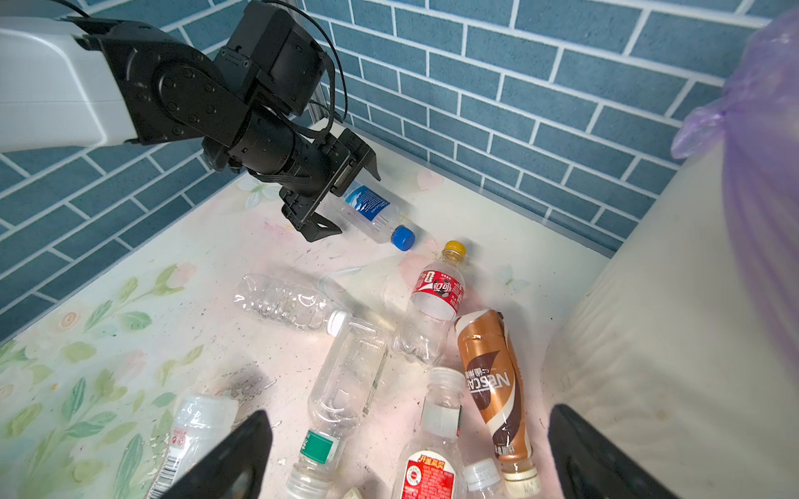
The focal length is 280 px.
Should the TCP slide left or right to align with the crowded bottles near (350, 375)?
Hmm, left.

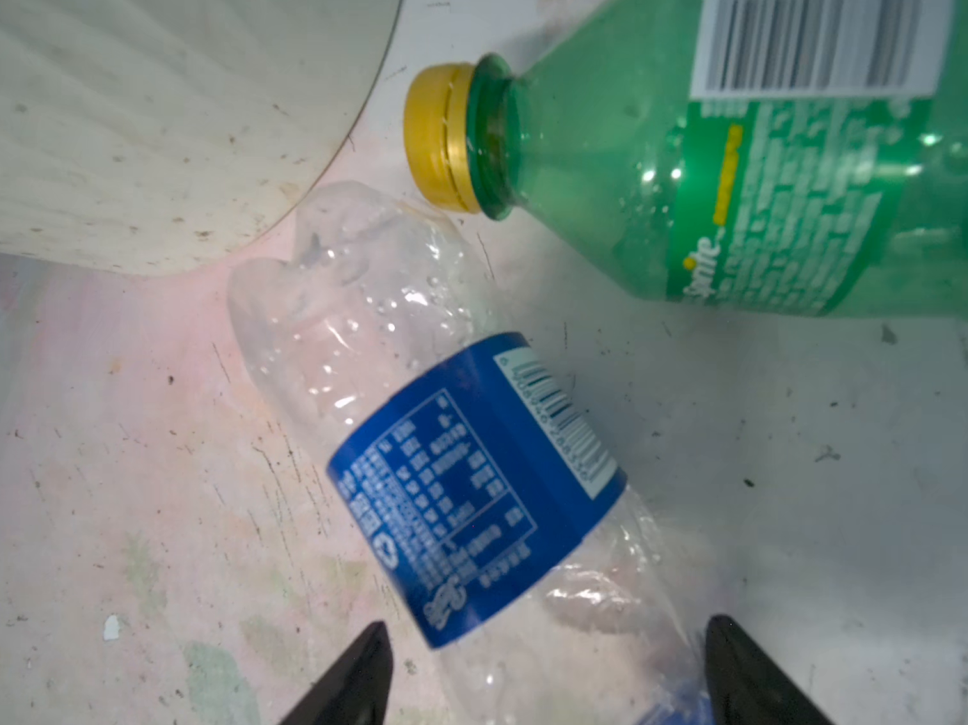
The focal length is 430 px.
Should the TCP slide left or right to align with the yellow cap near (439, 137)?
Hmm, left.

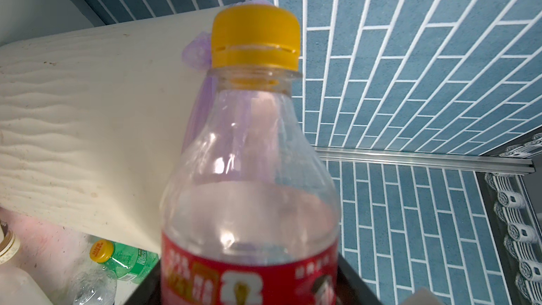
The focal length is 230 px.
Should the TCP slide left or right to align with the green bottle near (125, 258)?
Hmm, left.

